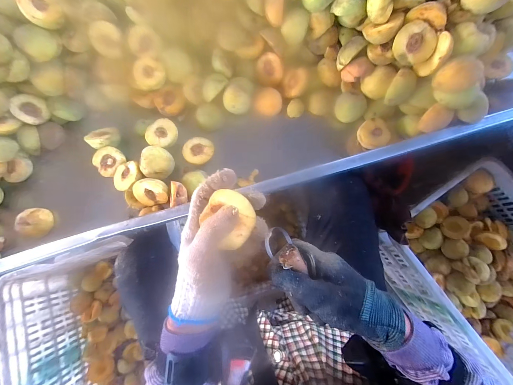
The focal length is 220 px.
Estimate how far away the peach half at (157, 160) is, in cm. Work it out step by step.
Edges: (139, 162), (175, 162)
True span ≈ 6.9 cm
Span in the image = 175 - 139 = 36 px
Distance = focal length × true span / span in the image = 220 × 6.9 / 36 = 42.2 cm
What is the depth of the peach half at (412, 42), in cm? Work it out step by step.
Edges: (414, 20), (414, 65)
True span ≈ 7.5 cm
Span in the image = 65 - 20 = 45 px
Distance = focal length × true span / span in the image = 220 × 7.5 / 45 = 36.7 cm
